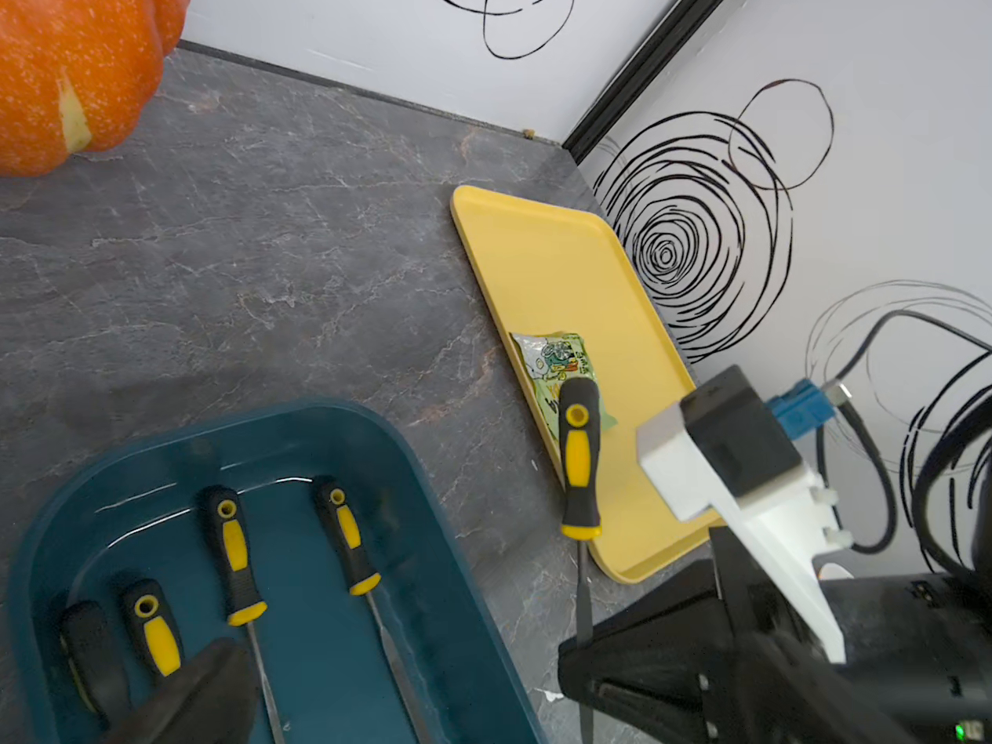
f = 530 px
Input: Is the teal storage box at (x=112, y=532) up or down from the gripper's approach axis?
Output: down
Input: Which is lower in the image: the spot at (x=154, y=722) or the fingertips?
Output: the spot at (x=154, y=722)
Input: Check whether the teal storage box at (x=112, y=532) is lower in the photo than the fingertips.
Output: no
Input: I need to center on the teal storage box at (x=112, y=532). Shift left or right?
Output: left
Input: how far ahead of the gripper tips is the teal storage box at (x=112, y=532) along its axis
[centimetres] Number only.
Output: 11.6
